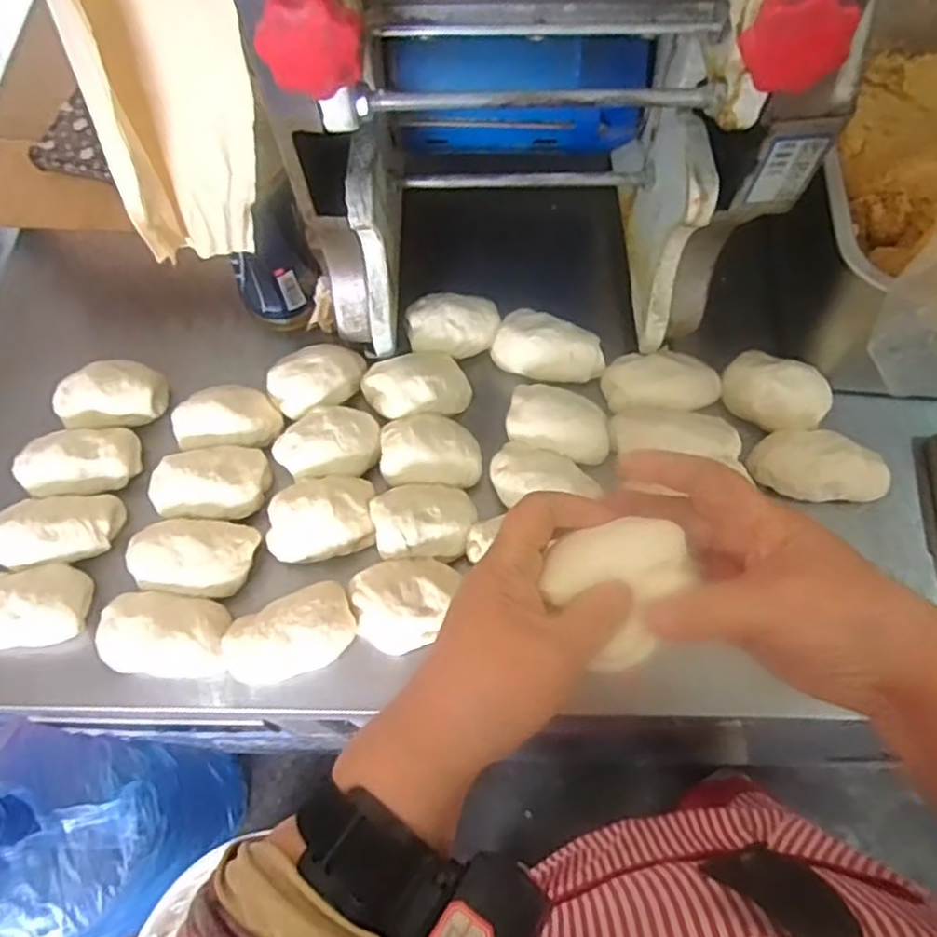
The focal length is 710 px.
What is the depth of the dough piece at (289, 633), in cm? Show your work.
Edge pixels: (224, 662), (353, 614)
Physical span ≈ 9.3 cm
Span in the image = √((353 − 224)² + (662 − 614)²) = 138 px
Distance = focal length × physical span ÷ span in the image = 710 × 9.3 ÷ 138 = 47.8 cm
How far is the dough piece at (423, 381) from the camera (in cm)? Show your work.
Edge pixels: (360, 388), (470, 383)
Physical span ≈ 8.6 cm
Span in the image = √((470 − 360)² + (388 − 383)²) = 110 px
Distance = focal length × physical span ÷ span in the image = 710 × 8.6 ÷ 110 = 55.5 cm
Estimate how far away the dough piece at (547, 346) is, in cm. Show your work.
Edge pixels: (496, 331), (605, 368)
Physical span ≈ 9.2 cm
Span in the image = √((605 − 496)² + (368 − 331)²) = 115 px
Distance = focal length × physical span ÷ span in the image = 710 × 9.2 ÷ 115 = 56.8 cm
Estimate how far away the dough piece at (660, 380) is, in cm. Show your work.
Edge pixels: (600, 381), (720, 379)
Physical span ≈ 9.5 cm
Span in the image = √((720 − 600)² + (381 − 379)²) = 120 px
Distance = focal length × physical span ÷ span in the image = 710 × 9.5 ÷ 120 = 56.2 cm
